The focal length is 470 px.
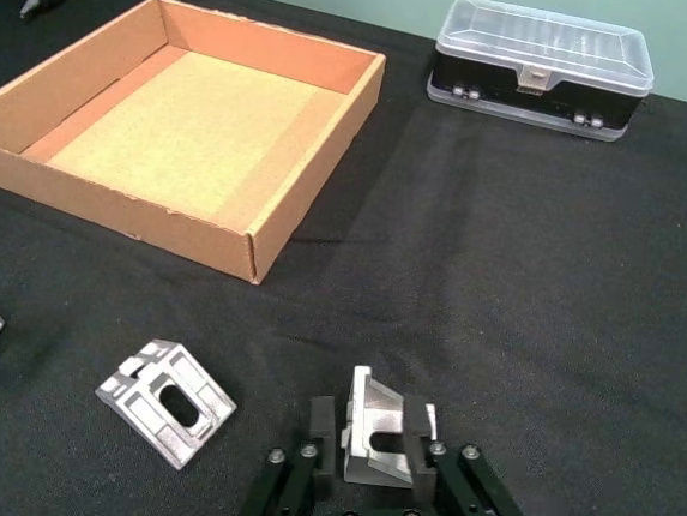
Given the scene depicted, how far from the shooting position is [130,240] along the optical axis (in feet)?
0.882

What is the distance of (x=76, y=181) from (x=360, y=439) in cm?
20.1

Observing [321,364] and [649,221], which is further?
[649,221]

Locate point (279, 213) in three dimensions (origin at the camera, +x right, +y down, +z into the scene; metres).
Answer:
(-0.034, -0.024, 0.248)

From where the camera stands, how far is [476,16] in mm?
377

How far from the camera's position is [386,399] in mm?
168

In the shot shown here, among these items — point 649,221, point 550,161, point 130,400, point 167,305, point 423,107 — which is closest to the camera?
point 130,400

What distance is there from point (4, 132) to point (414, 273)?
26.8cm

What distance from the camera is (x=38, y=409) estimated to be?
206 mm

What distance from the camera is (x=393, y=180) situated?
0.321 m

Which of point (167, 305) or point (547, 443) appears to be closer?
point (547, 443)

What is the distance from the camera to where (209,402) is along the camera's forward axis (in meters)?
0.204

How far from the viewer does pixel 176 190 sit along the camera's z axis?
29.4cm

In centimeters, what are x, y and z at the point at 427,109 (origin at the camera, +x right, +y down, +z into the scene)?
(6.7, -11.9, 37.6)

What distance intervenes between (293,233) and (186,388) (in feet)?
0.381

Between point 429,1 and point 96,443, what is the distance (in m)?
0.695

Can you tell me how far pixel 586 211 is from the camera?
31.7 centimetres

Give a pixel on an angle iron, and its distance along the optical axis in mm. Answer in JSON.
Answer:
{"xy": [381, 444], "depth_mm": 162}
